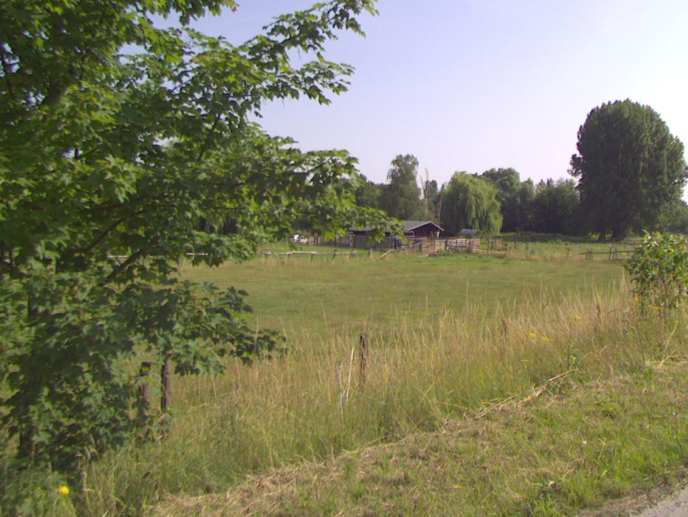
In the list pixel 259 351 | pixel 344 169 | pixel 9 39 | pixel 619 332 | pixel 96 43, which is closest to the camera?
pixel 344 169

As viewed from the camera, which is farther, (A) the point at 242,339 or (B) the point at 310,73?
(A) the point at 242,339

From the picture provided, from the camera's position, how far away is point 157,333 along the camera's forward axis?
21.3 meters

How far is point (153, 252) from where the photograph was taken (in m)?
5.61

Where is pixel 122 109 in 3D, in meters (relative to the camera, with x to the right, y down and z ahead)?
(-1.49, -0.96, 4.49)

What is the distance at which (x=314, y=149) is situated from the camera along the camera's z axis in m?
3.81

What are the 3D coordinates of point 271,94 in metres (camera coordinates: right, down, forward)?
(-0.63, -1.36, 5.77)

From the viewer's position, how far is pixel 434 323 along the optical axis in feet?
69.4

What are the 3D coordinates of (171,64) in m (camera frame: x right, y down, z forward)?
(-1.18, -1.27, 4.54)

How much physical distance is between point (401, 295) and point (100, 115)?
2834 cm

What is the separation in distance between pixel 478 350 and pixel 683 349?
7.51 m

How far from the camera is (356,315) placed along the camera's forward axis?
25.9 m

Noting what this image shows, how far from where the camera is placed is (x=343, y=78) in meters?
5.85

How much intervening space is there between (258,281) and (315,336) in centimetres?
2100

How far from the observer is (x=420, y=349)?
671 inches

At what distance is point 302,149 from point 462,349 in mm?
12924

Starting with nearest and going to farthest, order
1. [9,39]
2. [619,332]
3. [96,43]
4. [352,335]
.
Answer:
[96,43]
[9,39]
[619,332]
[352,335]

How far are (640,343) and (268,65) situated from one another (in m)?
5.95

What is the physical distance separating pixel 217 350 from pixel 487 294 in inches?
750

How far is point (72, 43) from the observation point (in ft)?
14.8

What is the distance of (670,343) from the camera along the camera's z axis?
869cm

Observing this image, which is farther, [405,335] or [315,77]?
[405,335]

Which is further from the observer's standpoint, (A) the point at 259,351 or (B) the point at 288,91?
(A) the point at 259,351
